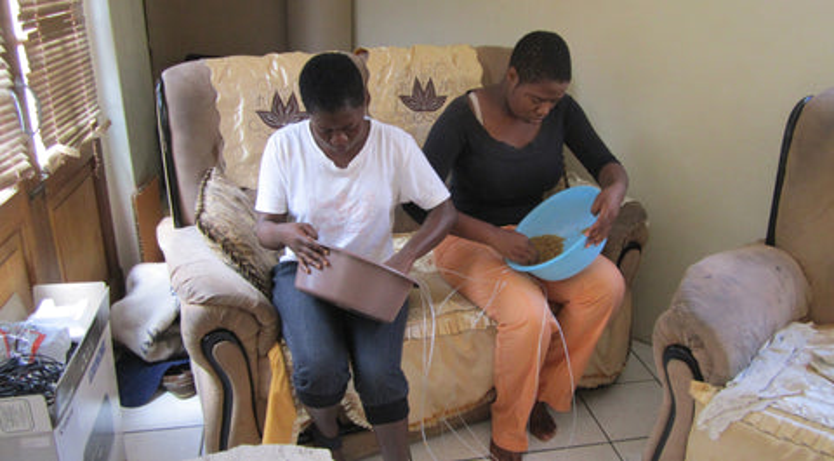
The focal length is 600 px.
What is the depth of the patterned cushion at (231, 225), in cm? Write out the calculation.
Opposite edges: (212, 168), (268, 298)
Actual size ≈ 37.7 cm
Apparent size = √((268 - 212)² + (298 - 168)²) = 142 px
Distance = focal length · actual size / apparent size = 600 · 37.7 / 142 = 159.3 cm
